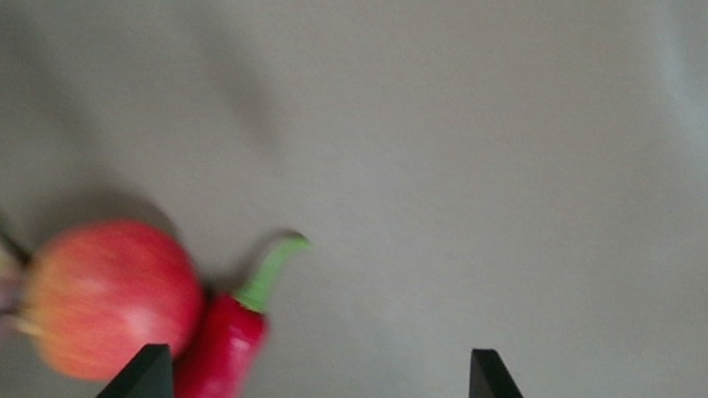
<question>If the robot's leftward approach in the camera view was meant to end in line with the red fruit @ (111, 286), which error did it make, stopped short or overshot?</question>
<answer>Stopped short</answer>
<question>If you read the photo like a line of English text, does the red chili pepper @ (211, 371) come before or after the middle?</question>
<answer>Before</answer>
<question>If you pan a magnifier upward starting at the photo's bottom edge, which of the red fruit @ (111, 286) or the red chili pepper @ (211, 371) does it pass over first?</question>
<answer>The red chili pepper</answer>
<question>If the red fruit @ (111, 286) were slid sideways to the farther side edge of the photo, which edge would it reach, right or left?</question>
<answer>Right</answer>
